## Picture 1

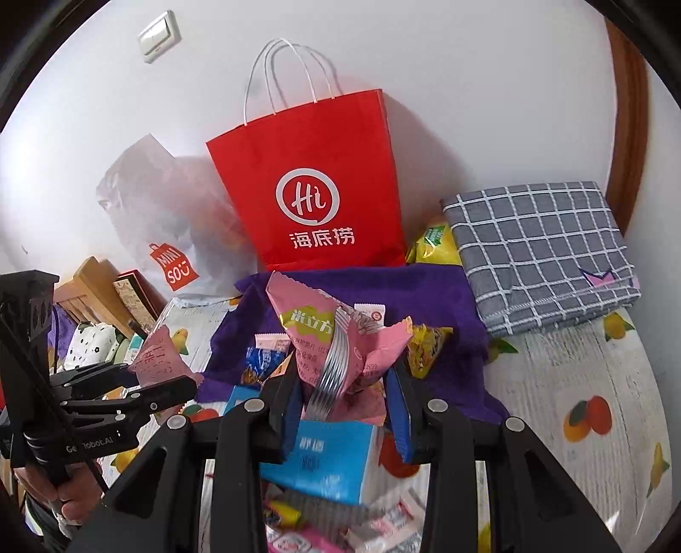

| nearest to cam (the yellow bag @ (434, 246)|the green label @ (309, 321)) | the green label |
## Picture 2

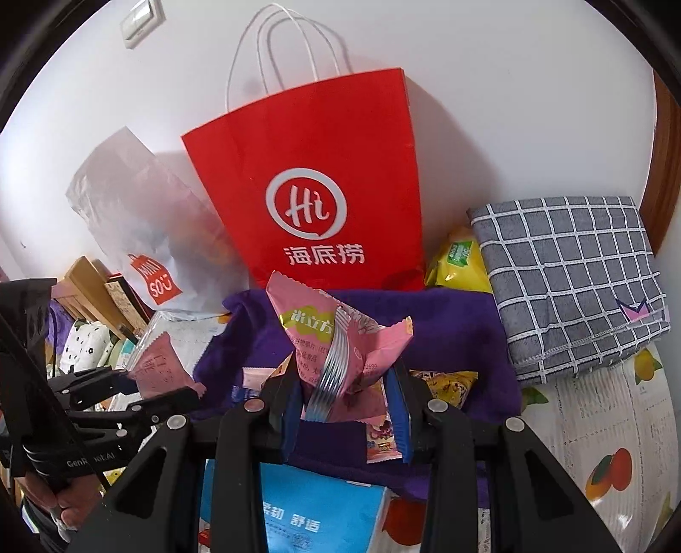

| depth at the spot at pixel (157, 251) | 10.8 in |
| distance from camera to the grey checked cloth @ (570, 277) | 9.4 in |
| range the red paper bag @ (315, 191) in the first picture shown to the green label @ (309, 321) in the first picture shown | 9.7 in |
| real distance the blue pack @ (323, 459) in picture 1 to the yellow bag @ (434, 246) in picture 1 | 12.1 in |
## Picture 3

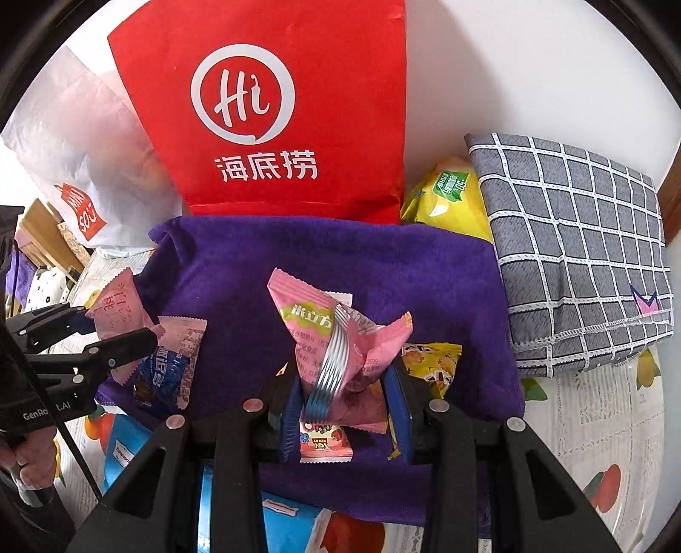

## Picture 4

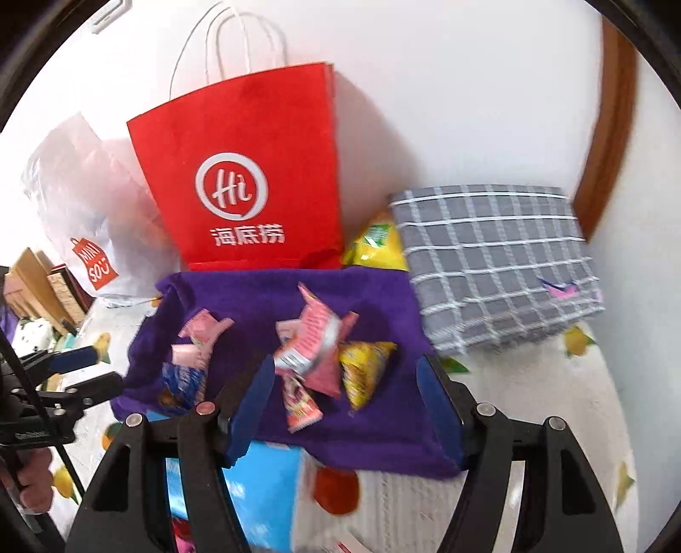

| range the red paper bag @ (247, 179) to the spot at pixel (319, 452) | 10.3 in |
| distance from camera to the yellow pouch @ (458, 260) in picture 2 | 11.8 in |
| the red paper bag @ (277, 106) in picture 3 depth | 5.6 in |
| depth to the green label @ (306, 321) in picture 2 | 4.0 in |
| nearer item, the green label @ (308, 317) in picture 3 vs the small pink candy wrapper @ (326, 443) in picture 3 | the green label |
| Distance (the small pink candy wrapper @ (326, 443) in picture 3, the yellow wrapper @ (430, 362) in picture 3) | 3.2 in |
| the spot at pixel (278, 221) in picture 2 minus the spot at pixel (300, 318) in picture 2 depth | 6.7 in |
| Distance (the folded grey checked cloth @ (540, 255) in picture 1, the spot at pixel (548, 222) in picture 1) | 2.7 in |
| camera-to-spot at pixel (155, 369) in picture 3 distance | 6.1 in |
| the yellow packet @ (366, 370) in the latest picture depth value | 8.5 in |
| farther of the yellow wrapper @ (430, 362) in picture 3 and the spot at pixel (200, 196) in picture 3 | the spot at pixel (200, 196) in picture 3 |
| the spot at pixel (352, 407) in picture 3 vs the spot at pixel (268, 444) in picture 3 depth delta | 1.8 in |
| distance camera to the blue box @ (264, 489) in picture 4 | 5.4 in |
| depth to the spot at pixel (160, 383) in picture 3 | 5.9 in |
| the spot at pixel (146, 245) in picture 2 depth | 10.4 in |
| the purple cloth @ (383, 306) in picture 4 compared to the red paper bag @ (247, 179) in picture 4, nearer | the red paper bag |
